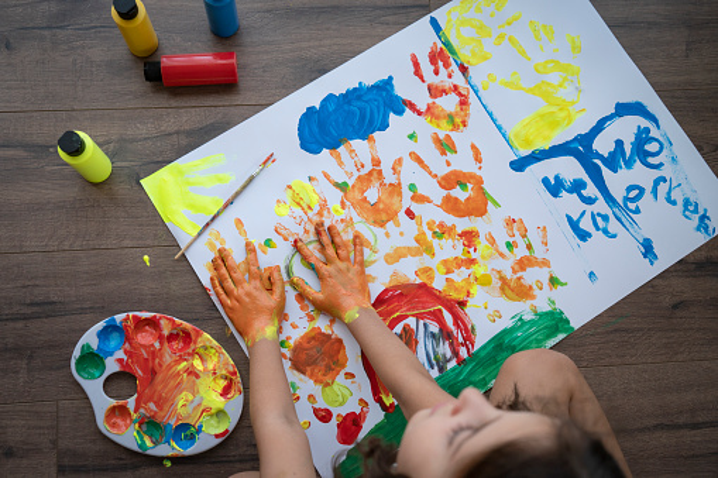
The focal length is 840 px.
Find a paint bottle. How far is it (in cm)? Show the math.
Location: (193, 69)
Edge pixels: (144, 72), (236, 68)
Size in the image = sqrt((236 - 144)^2 + (72 - 68)^2) = 92 px
True size: about 12.9 cm
Depth = focal length * true size / size in the image = 840 * 12.9 / 92 = 117.8 cm
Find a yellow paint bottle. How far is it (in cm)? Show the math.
Location: (85, 155)
Edge pixels: (61, 136), (107, 176)
Size in the image = sqrt((107 - 61)^2 + (176 - 136)^2) = 61 px
True size: about 8.2 cm
Depth = focal length * true size / size in the image = 840 * 8.2 / 61 = 112.9 cm
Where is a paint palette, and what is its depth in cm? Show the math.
Location: (164, 384)
Edge pixels: (81, 339), (234, 425)
Size in the image = sqrt((234 - 81)^2 + (425 - 339)^2) = 176 px
True size: about 23.8 cm
Depth = focal length * true size / size in the image = 840 * 23.8 / 176 = 113.6 cm
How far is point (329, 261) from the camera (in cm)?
116.2
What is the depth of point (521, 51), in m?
1.246
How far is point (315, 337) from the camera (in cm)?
115.1
